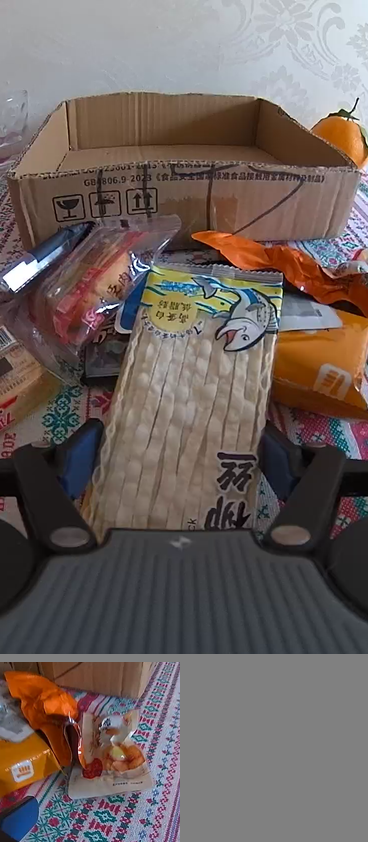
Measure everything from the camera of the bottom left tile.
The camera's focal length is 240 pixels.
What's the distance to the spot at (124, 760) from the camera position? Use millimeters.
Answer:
187 millimeters.
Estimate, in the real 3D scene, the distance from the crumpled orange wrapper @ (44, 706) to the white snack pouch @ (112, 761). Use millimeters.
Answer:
71 millimeters.
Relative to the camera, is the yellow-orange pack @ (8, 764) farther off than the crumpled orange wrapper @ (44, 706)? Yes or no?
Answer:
No.
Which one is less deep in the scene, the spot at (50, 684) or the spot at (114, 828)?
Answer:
The spot at (114, 828).
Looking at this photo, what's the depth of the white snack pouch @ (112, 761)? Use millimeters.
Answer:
186 millimeters.
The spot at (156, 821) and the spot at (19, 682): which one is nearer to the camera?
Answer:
The spot at (156, 821).
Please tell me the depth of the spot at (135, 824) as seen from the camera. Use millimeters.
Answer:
166 millimeters.
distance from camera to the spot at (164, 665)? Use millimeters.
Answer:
339 millimeters.
